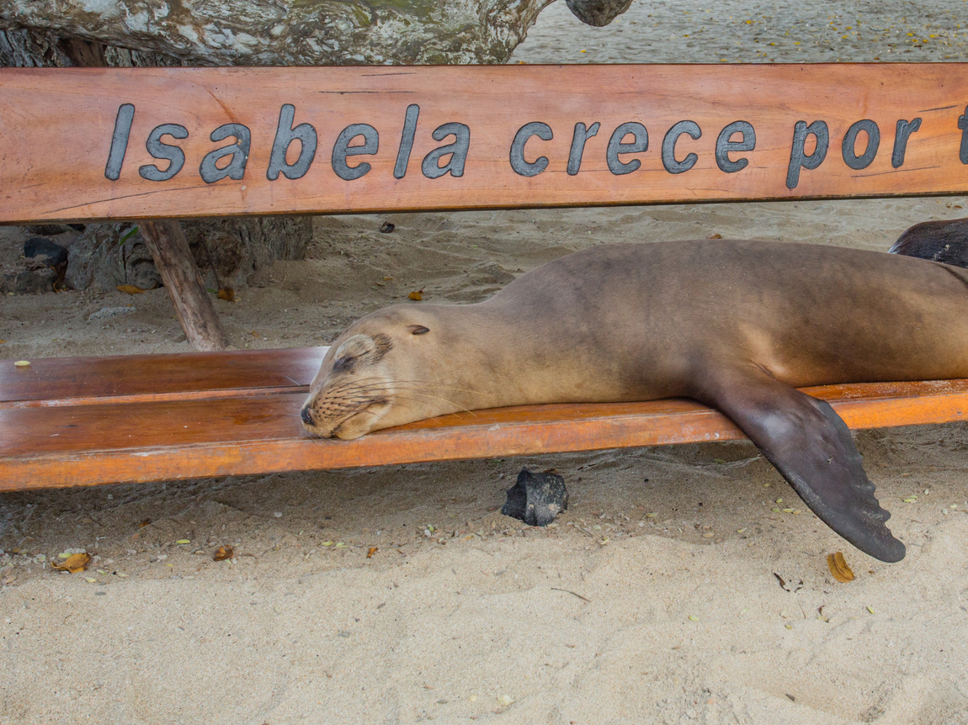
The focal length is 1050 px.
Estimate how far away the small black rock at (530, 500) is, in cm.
243.8
